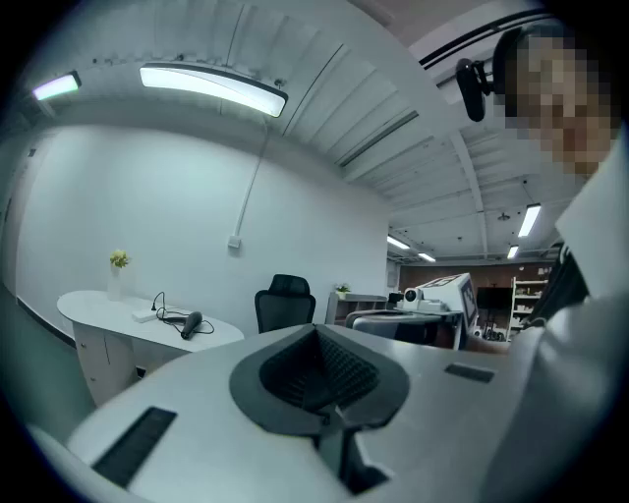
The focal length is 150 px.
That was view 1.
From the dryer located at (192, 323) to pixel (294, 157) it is 5 ft.
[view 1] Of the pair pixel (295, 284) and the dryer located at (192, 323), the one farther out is pixel (295, 284).
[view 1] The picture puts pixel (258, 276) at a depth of 4 ft.
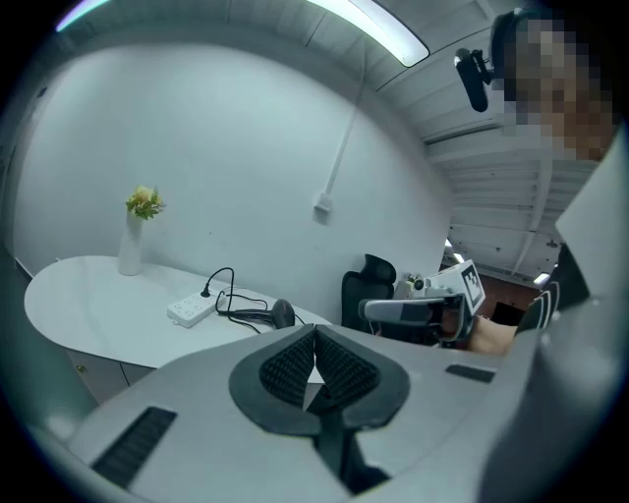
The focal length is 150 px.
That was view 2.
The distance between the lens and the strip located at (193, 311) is 1 ft.
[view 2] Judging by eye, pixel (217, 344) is 1 ft from the camera.
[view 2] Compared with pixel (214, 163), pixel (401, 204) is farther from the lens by 2 ft.
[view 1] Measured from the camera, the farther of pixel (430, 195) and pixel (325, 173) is pixel (430, 195).
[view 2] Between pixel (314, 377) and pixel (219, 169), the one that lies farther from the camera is pixel (219, 169).
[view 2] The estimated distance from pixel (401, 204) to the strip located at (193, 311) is 5 ft.
